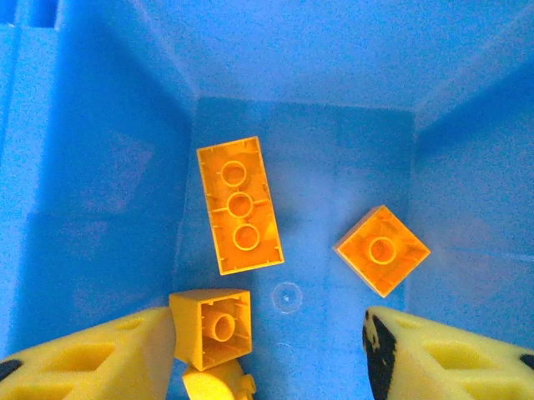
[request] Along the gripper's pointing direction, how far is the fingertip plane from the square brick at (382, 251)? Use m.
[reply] 0.066 metres
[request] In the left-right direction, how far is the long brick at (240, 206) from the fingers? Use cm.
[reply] left 1.3 centimetres
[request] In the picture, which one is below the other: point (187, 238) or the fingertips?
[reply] the fingertips
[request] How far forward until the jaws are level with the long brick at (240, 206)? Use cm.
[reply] 7.8 centimetres
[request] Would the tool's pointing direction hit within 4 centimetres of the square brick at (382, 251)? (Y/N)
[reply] N
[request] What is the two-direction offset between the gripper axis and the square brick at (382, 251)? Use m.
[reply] right 0.057 metres, down 0.021 metres
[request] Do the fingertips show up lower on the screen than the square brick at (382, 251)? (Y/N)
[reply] Y
